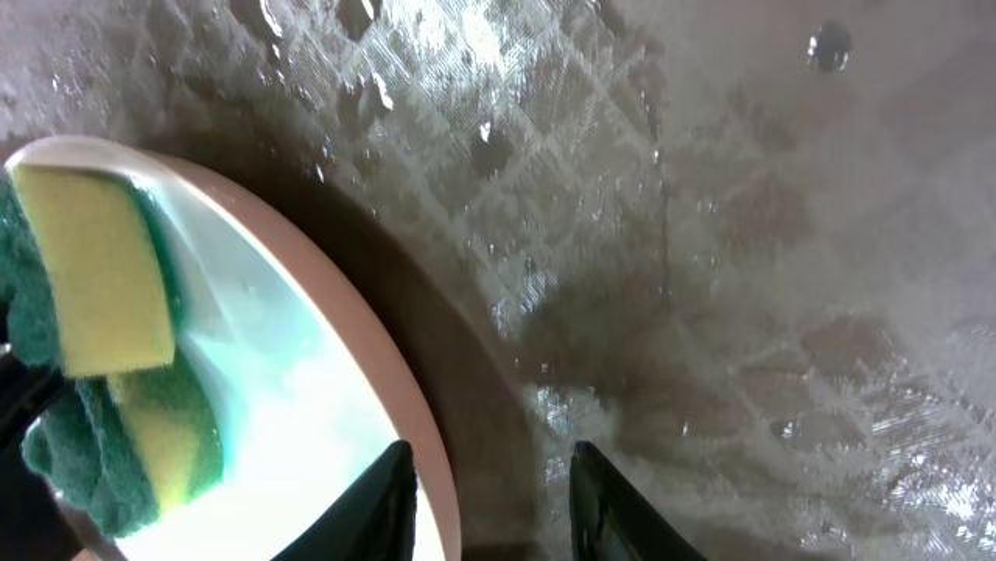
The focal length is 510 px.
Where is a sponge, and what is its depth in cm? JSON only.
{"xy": [78, 203], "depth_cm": 12.7}
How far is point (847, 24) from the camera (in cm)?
6.3
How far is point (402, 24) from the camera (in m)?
0.090
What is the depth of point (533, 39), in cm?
8.0
